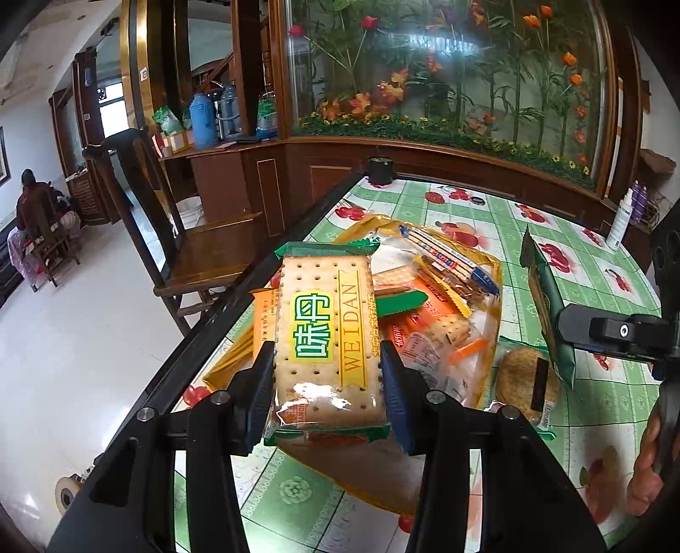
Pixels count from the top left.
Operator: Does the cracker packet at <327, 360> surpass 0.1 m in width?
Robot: No.
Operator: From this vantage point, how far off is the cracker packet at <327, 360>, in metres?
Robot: 0.101
